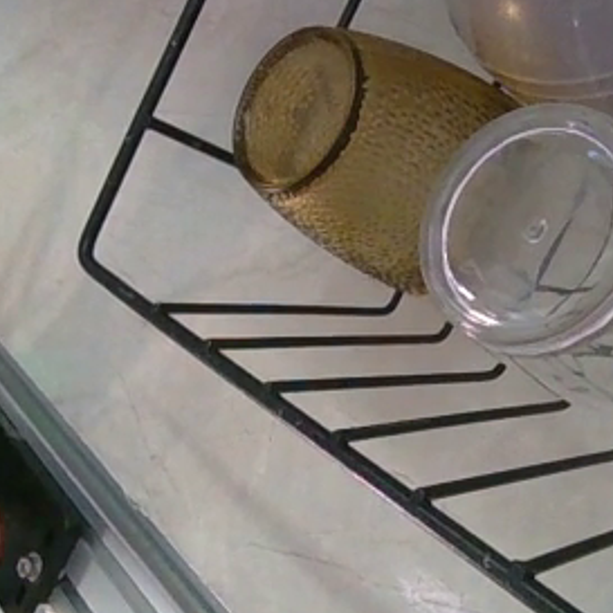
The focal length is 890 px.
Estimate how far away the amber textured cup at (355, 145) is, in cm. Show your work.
Real size ≈ 6.0 cm
Opposite edges: (312, 237), (404, 45)
Size in the image = √((404 − 312)² + (237 − 45)²) = 213 px
Distance = focal length × real size / size in the image = 890 × 6.0 / 213 = 25.1 cm
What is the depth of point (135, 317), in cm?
44.3
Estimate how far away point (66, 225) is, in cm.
50.2
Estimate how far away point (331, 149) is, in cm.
24.0
